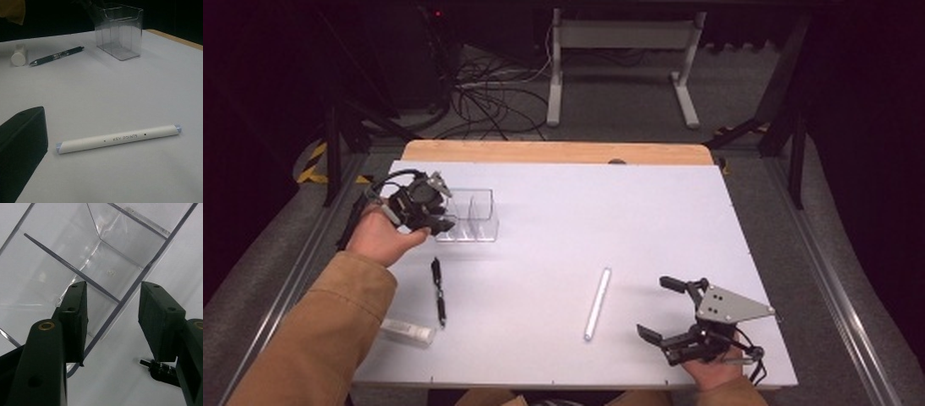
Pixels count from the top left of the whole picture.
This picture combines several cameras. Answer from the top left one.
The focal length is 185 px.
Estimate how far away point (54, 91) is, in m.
0.307
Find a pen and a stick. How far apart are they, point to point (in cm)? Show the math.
Pen: at (57, 55), depth ≈ 41.8 cm
Stick: at (118, 138), depth ≈ 20.7 cm
Difference in the image plane ≈ 19.7 cm
Depth difference = 41.8 - 20.7 = 21.1 cm
Total distance = √(difference in the image plane² + depth difference²) = √(19.7² + 21.1²) = 28.9 cm
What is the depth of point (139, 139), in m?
0.213
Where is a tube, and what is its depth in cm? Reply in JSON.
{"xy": [19, 55], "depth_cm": 38.1}
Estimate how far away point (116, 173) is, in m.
0.180
